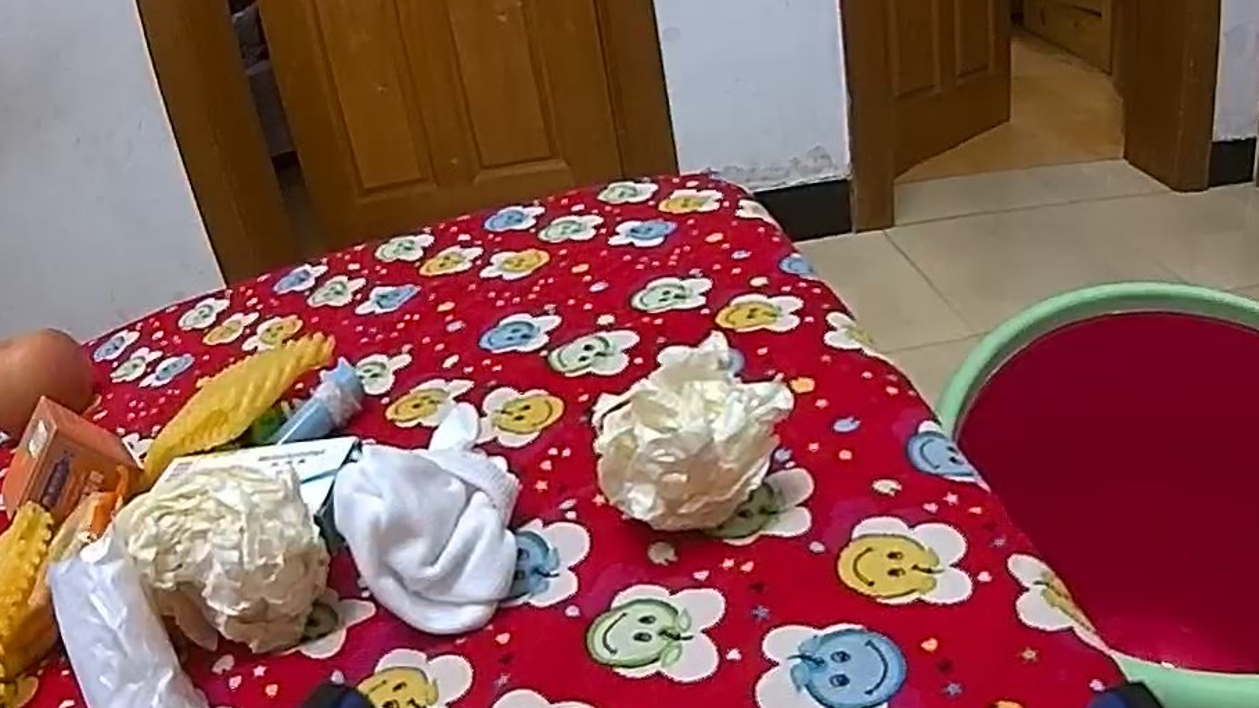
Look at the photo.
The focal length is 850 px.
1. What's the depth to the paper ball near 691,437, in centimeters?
24.1 cm or so.
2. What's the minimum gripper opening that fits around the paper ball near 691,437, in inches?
The paper ball near 691,437: about 1.9 in.
